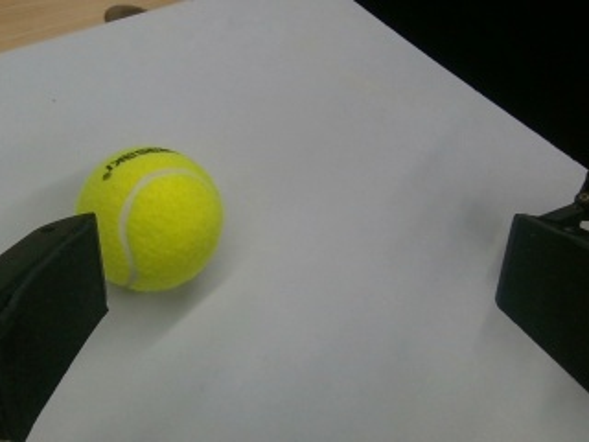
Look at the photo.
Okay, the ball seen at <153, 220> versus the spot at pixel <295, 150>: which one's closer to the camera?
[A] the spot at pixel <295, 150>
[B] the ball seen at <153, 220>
B

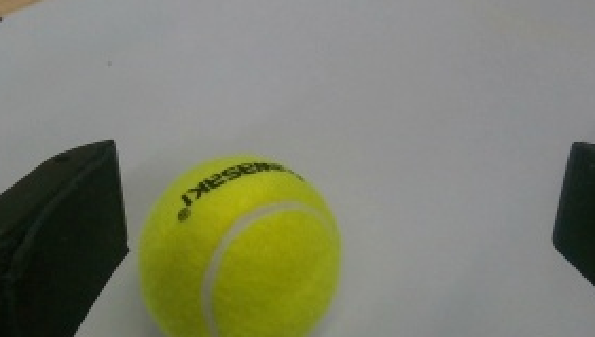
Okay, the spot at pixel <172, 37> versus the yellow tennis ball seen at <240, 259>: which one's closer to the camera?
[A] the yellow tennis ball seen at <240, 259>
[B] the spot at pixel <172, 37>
A

